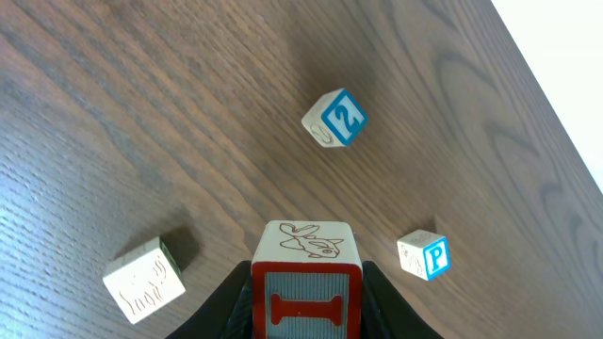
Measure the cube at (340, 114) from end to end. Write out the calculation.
True span ≈ 4.0 cm
Opposite edges: (316, 139), (354, 101)
Apparent span = √((354 - 316)² + (139 - 101)²) = 54 px
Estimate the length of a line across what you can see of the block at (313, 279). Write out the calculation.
True span ≈ 2.8 cm
Opposite edges: (252, 279), (361, 279)
Apparent span = 361 - 252 = 109 px
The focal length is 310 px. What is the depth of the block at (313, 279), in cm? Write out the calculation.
Depth = focal length × true span / apparent span = 310 × 2.8 / 109 = 8.0 cm
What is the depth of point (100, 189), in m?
0.176
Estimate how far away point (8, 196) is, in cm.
15.8
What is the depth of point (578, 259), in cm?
43.0
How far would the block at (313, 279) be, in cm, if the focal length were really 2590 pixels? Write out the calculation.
Depth = focal length × true span / apparent span = 2590 × 2.8 / 109 = 66.5 cm
